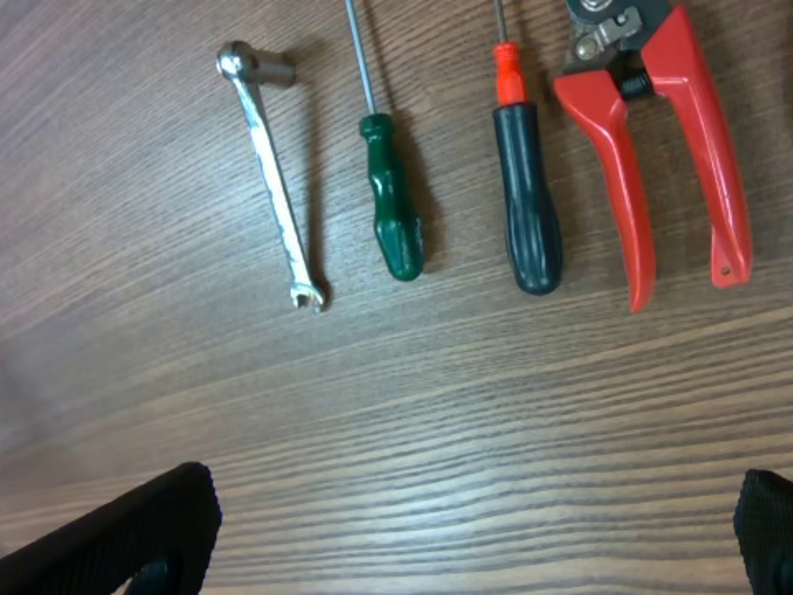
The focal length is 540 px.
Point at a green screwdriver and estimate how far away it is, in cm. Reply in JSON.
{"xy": [398, 223], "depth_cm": 23.1}
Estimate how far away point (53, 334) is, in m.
0.363
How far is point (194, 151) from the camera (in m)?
0.283
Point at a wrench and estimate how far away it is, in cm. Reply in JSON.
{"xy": [251, 66], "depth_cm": 22.7}
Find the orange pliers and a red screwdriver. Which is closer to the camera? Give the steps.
Orange pliers: at (625, 30), depth ≈ 18.7 cm
Red screwdriver: at (534, 230), depth ≈ 21.1 cm
Comparison: 18.7 < 21.1
Closer: orange pliers
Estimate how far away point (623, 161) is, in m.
0.196
